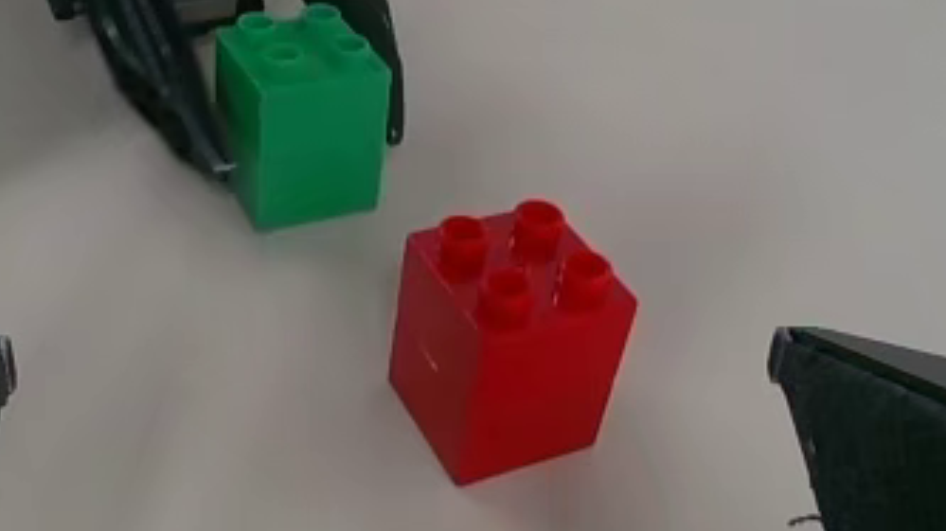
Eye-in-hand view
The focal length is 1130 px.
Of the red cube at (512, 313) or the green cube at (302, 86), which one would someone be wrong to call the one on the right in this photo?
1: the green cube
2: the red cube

1

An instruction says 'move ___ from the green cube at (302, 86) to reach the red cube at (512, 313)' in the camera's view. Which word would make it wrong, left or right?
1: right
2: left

2

